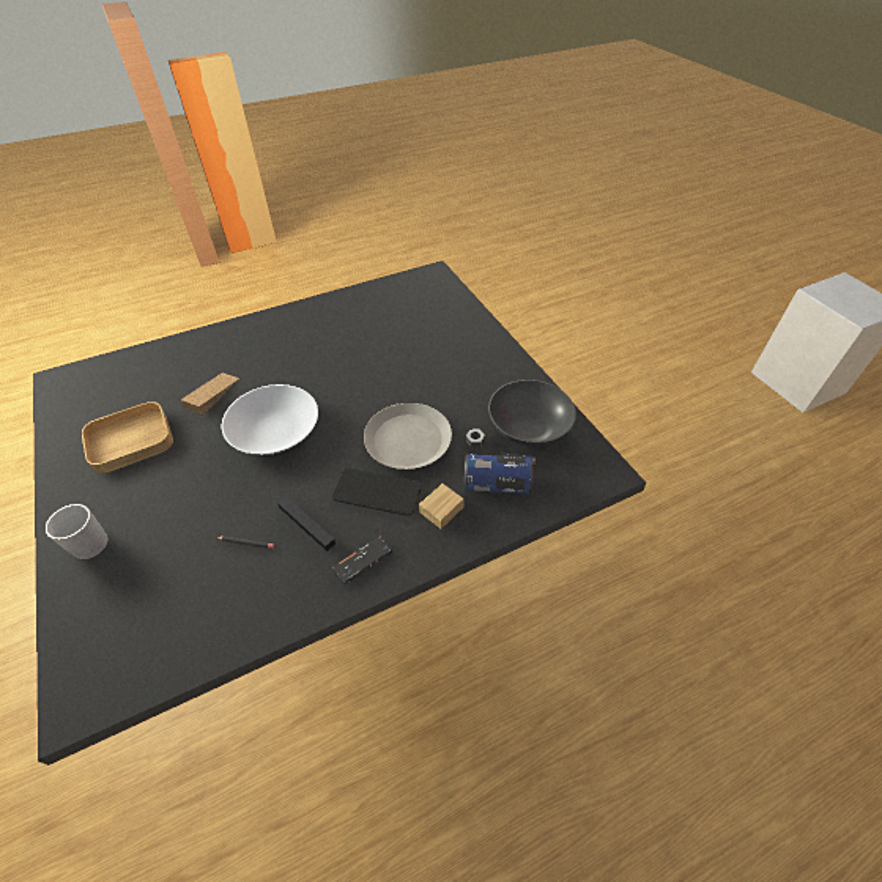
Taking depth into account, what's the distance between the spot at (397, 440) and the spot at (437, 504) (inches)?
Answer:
7.5
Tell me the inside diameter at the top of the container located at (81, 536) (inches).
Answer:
2.4
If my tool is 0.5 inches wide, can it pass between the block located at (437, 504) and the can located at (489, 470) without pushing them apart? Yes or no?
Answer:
Yes
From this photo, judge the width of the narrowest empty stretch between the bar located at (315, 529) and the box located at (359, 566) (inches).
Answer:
1.5
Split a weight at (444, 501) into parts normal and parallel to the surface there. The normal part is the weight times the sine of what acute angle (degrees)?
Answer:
89
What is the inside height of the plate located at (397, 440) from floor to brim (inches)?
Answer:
0.6
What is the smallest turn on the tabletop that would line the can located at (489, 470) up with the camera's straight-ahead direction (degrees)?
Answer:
85
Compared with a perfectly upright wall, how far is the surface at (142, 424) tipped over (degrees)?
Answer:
89
